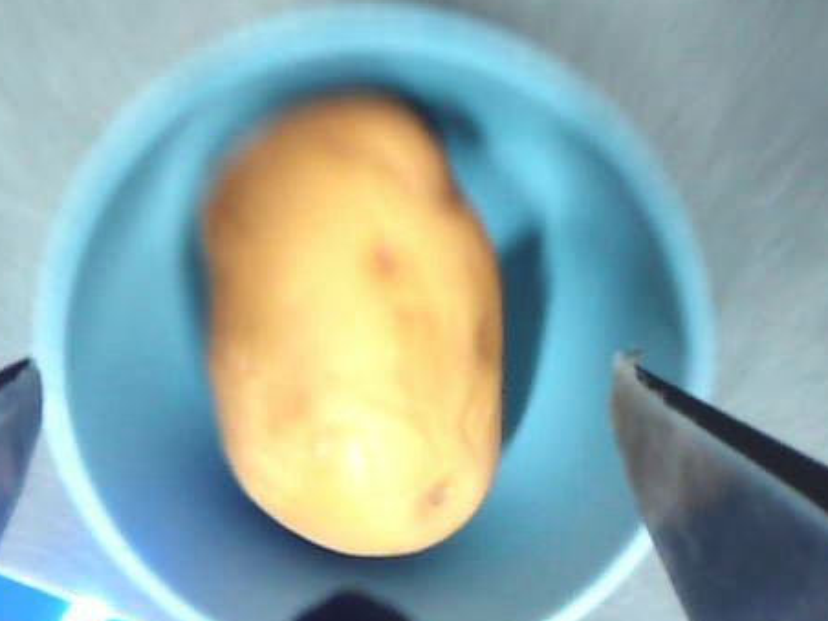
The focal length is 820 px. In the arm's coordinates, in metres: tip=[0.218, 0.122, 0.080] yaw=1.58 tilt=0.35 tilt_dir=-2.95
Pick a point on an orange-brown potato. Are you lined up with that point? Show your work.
Orange-brown potato: at (356, 317)
Spot straight below the gripper: (343, 367)
Offset right in the picture ≈ 0.002 m
Offset up in the picture ≈ 0.009 m
Picture right, in the arm's axes = (cos(yaw), sin(yaw)) = (cos(1.58), sin(1.58)) = (-0.009, 1.000)
Picture up, in the arm's axes = (-sin(yaw), cos(yaw)) = (-1.000, -0.009)
Move = offset right × picture right + offset up × picture up = 0.002 × (-0.009, 1.000) + 0.009 × (-1.000, -0.009) = (-0.009, 0.002) m
Target = tip + move = (0.218, 0.122) + (-0.009, 0.002) = (0.209, 0.124) m
Distance to move = √((-0.009)² + 0.002²) = 0.009 m
Lined up (within 0.02 m)? 0.009 < 0.02, so yes
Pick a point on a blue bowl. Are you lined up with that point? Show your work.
Blue bowl: at (116, 261)
Spot straight below the gripper: (343, 367)
Offset right in the picture ≈ -0.049 m
Offset up in the picture ≈ 0.016 m
Picture right, in the arm's axes = (cos(yaw), sin(yaw)) = (cos(1.58), sin(1.58)) = (-0.009, 1.000)
Picture up, in the arm's axes = (-sin(yaw), cos(yaw)) = (-1.000, -0.009)
Move = offset right × picture right + offset up × picture up = -0.049 × (-0.009, 1.000) + 0.016 × (-1.000, -0.009) = (-0.016, -0.049) m
Target = tip + move = (0.218, 0.122) + (-0.016, -0.049) = (0.202, 0.073) m
Distance to move = √((-0.016)² + (-0.049)²) = 0.052 m
Lined up (within 0.02 m)? 0.052 ≥ 0.02, so no
